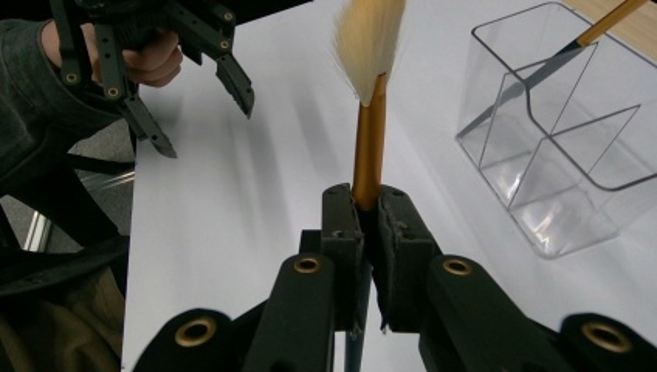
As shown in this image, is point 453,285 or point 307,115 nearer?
point 453,285

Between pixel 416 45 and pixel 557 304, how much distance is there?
0.29m

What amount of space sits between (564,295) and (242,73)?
25.5 cm

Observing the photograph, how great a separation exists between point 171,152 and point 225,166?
0.12m

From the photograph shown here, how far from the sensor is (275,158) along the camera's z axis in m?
0.32

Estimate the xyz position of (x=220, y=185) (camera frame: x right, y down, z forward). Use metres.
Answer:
(-0.101, -0.001, 0.317)

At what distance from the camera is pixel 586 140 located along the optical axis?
0.19 metres

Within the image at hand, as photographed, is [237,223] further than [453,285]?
Yes

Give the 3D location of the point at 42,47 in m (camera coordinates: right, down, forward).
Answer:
(-0.232, -0.113, 0.272)

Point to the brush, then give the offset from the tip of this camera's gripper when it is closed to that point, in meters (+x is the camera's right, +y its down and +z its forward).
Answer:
[368, 148], offset (0.002, -0.017, -0.021)

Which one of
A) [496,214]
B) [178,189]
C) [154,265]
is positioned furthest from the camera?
[178,189]

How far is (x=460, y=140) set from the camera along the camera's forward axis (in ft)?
0.94

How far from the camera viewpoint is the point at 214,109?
15.00 inches

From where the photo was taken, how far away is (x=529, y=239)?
9.21 inches

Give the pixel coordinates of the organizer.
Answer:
(575, 155)

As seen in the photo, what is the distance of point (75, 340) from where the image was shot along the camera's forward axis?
12.52 inches

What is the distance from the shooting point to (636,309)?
0.656 feet

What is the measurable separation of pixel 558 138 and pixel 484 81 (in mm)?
59

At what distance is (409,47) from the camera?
379mm
